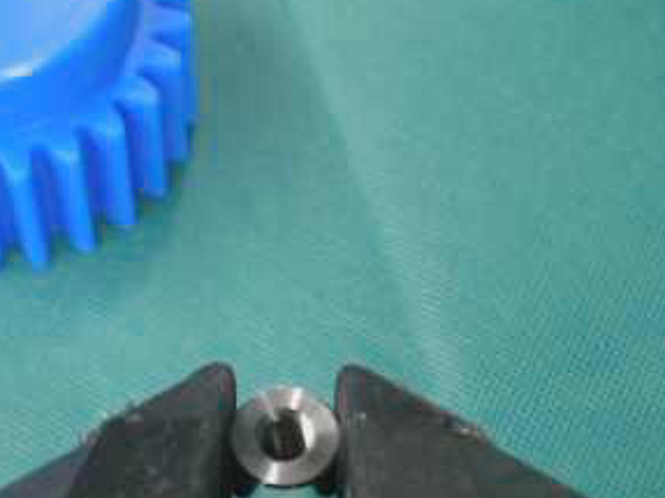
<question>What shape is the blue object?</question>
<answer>It looks round, with teeth around its edge like a gear.</answer>
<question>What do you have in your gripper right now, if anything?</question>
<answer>I'm holding a small silver metal piece with a hole in its end between my two dark fingers.</answer>
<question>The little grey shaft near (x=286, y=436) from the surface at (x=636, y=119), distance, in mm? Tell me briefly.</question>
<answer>~188 mm</answer>
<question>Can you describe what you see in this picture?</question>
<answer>Two dark gripper fingers hold a small round metal part over a green surface, with part of a blue toothed wheel at the upper left.</answer>
